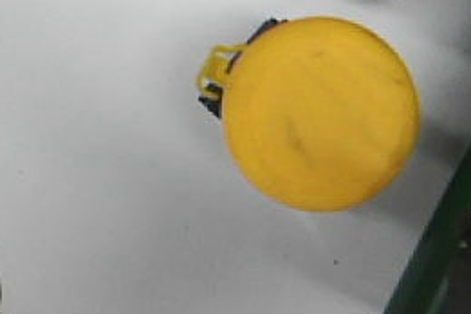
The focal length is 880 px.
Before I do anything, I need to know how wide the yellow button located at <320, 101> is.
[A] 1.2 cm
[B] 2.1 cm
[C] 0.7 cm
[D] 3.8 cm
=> D
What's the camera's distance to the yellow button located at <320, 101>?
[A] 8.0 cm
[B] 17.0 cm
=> B
